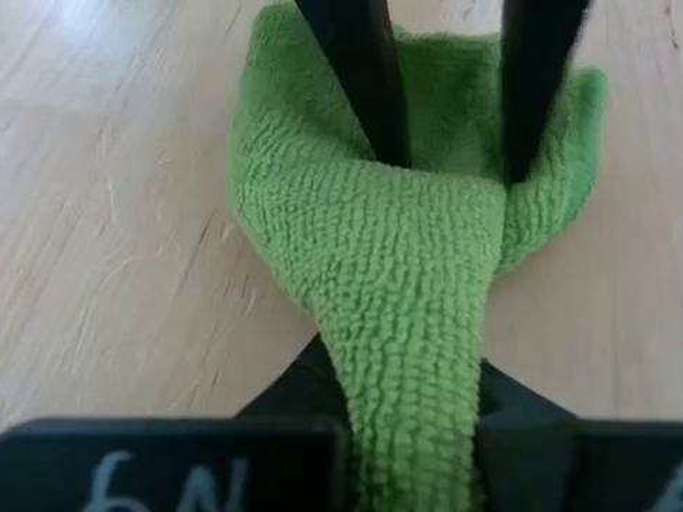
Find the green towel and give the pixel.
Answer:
[369,214]

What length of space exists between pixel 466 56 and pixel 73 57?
130 mm

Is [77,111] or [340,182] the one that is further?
[77,111]

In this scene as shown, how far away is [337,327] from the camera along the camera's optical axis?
0.241 ft

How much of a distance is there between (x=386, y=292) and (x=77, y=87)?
136 millimetres

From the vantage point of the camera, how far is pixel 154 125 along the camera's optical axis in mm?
145

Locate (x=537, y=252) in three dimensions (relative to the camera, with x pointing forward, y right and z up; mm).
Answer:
(135, 56, 1)

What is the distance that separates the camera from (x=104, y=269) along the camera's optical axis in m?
0.126

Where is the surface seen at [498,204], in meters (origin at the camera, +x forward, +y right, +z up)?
(0.098, 0.033, 0.011)

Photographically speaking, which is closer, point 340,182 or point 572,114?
point 340,182

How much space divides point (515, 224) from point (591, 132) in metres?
0.034

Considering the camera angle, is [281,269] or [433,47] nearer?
[281,269]

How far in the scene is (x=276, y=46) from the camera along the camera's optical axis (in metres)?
0.112

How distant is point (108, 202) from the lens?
134 mm

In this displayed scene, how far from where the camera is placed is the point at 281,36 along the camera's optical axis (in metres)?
0.114

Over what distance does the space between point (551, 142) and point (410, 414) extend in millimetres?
79

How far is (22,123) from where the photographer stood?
0.144 meters

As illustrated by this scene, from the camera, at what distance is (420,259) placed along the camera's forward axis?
77 millimetres
